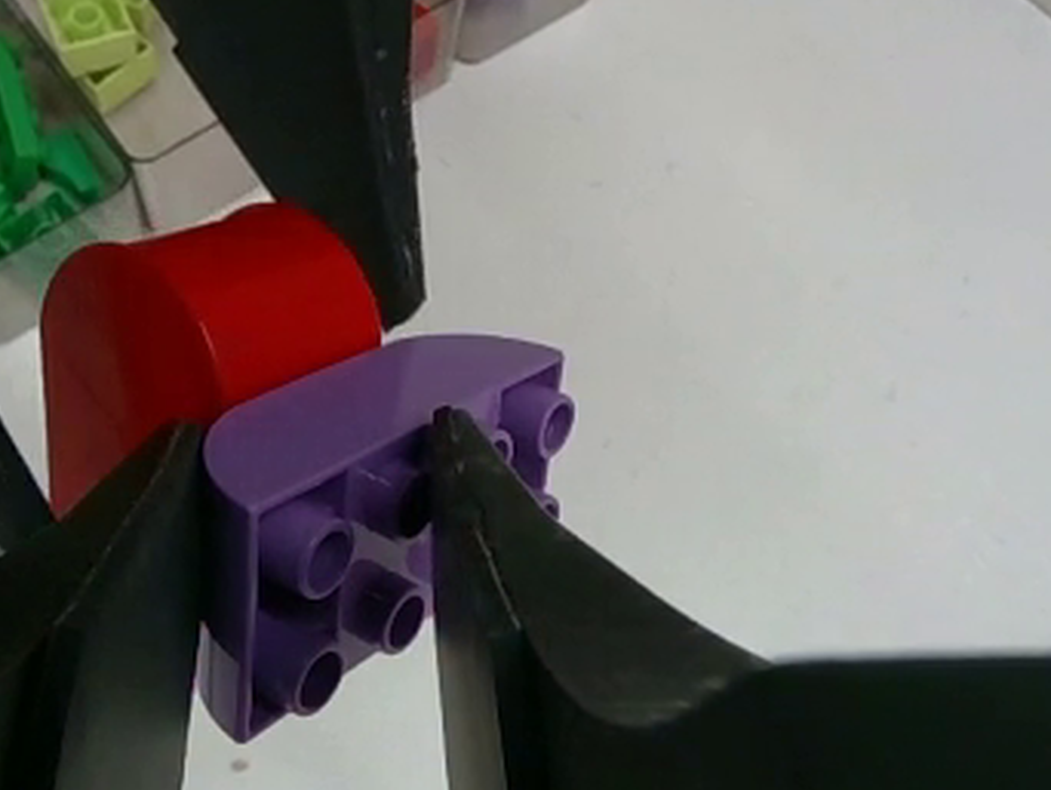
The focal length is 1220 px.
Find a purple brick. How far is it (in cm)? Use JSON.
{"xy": [318, 585], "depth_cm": 13.6}
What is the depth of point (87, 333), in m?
0.170
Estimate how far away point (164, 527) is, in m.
0.106
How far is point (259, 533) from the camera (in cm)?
13.2
